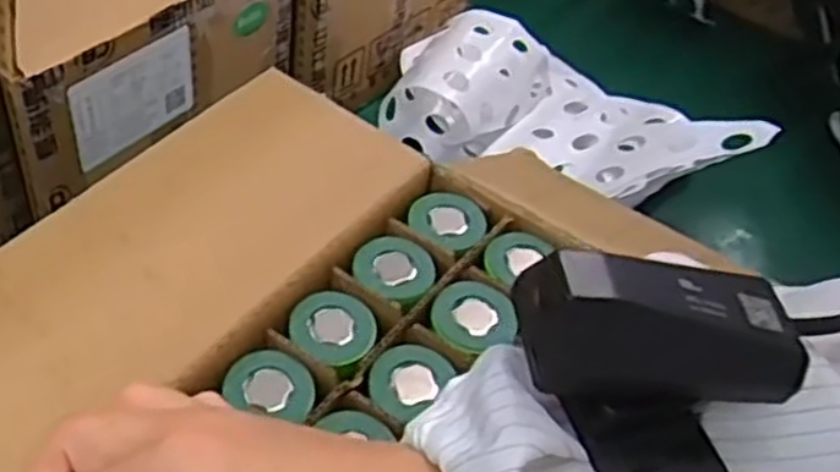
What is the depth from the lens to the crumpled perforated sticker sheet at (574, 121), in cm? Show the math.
Edges: (378, 111), (779, 131)
Physical size across the line of sight ~ 28.3 cm
Size in pixels = sqrt((779 - 378)**2 + (131 - 111)**2) = 401 px
Focal length ~ 890 px
Depth = focal length * physical size / size in pixels = 890 * 28.3 / 401 = 62.8 cm
